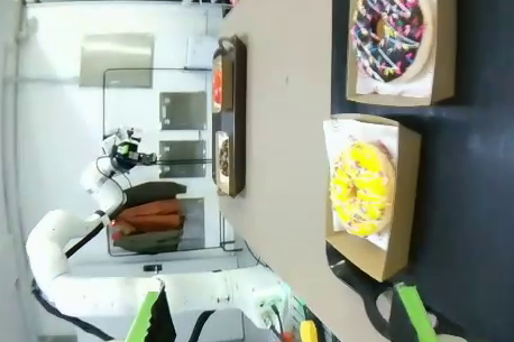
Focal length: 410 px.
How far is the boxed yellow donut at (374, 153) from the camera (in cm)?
38.7
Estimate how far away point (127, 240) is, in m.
4.00
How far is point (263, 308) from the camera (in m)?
1.09
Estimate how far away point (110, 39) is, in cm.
388.3
